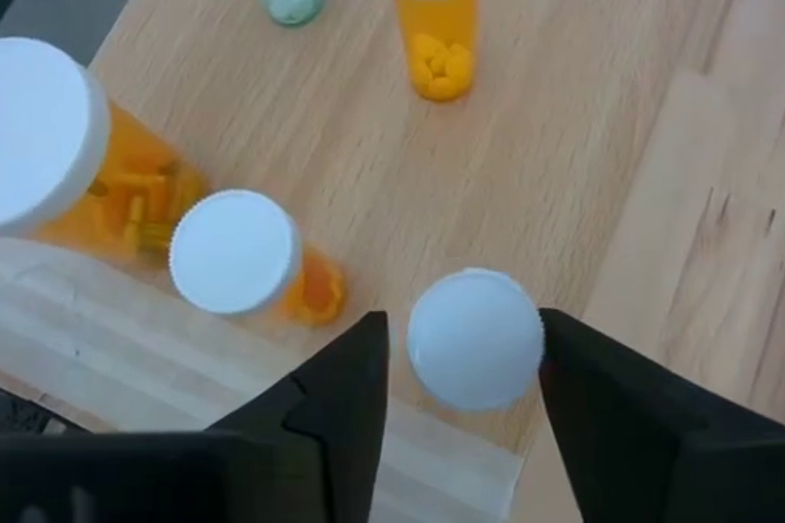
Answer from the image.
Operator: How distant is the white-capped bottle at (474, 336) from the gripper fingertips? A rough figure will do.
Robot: 22 millimeters away.
